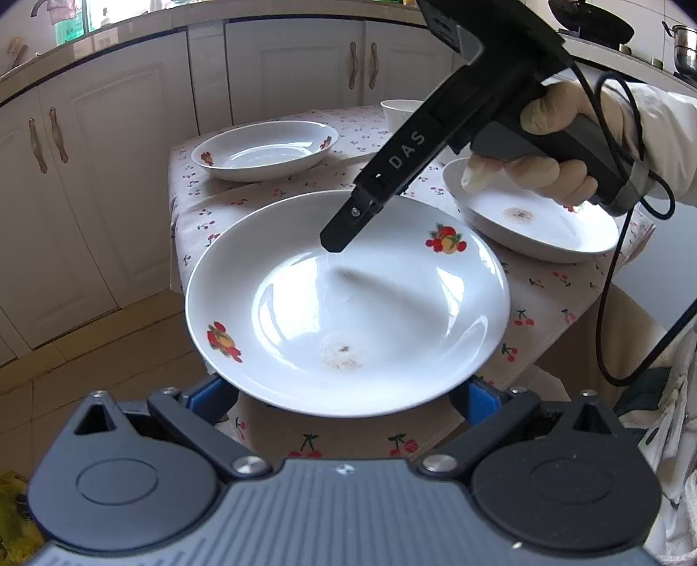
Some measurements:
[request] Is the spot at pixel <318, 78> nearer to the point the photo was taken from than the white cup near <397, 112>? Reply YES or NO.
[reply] NO.
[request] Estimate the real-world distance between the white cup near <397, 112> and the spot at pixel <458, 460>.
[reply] Straight line: 430 mm.
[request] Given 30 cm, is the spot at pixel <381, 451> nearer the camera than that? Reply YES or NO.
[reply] YES.
